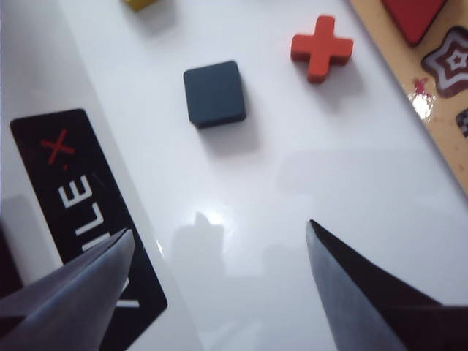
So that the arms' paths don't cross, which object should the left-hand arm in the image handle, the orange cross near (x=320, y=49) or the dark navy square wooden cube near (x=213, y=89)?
the dark navy square wooden cube
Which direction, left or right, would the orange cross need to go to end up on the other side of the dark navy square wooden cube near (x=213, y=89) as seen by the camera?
left
